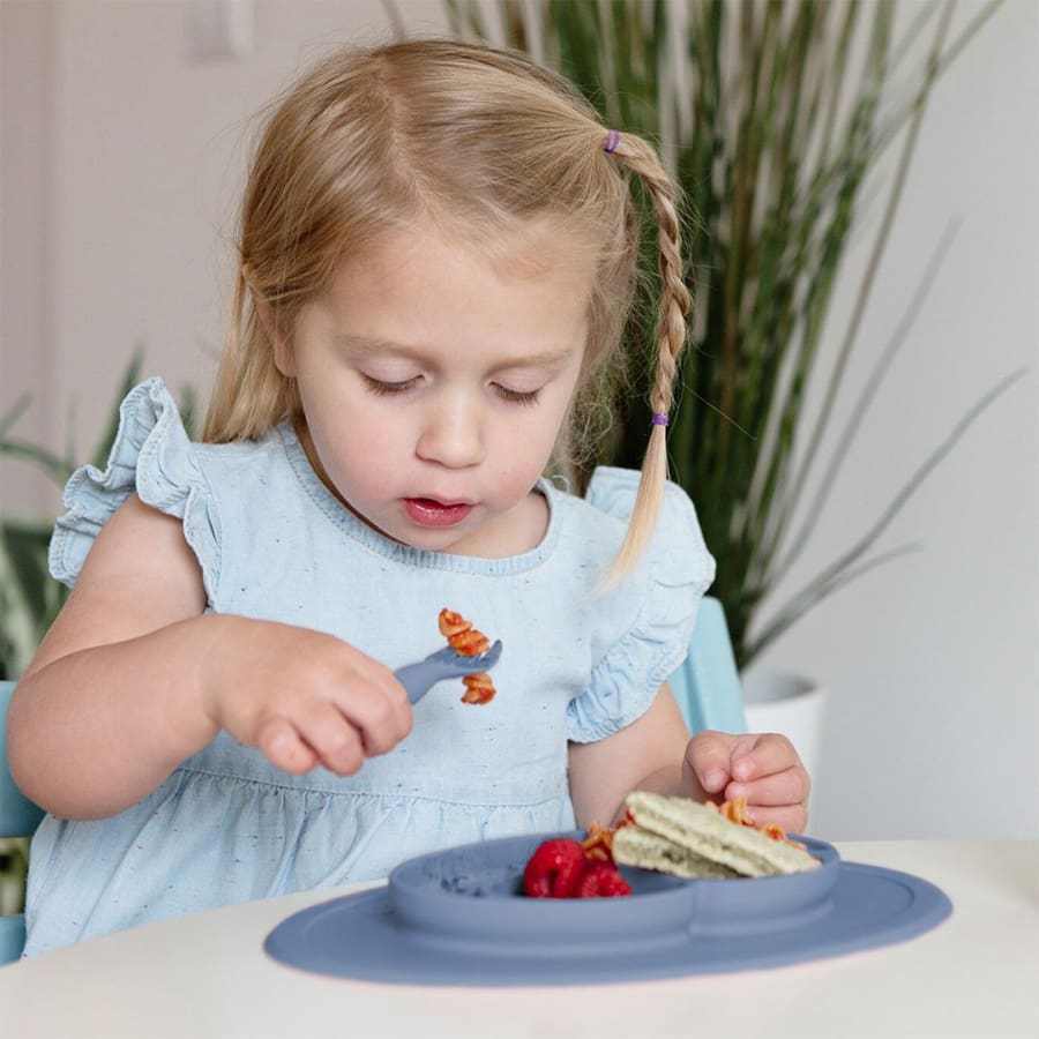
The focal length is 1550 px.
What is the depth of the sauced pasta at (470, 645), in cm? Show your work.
Edges: (453, 610), (485, 705)
Real size: about 5.6 cm
Size in the image = sqrt((485 - 453)^2 + (705 - 610)^2) = 100 px
Depth = focal length * real size / size in the image = 1550 * 5.6 / 100 = 86.8 cm
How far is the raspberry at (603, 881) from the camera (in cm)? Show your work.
Edges: (575, 890), (632, 890)
Real size: about 2.4 cm
Size in the image = 632 - 575 = 57 px
Depth = focal length * real size / size in the image = 1550 * 2.4 / 57 = 65.3 cm
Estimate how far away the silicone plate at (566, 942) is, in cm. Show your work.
Edges: (297, 912), (951, 912)
Real size: about 26.1 cm
Size in the image = 951 - 297 = 654 px
Depth = focal length * real size / size in the image = 1550 * 26.1 / 654 = 61.9 cm
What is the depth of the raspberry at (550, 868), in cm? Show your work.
Edges: (524, 868), (584, 868)
Real size: about 2.7 cm
Size in the image = 584 - 524 = 60 px
Depth = focal length * real size / size in the image = 1550 * 2.7 / 60 = 69.8 cm
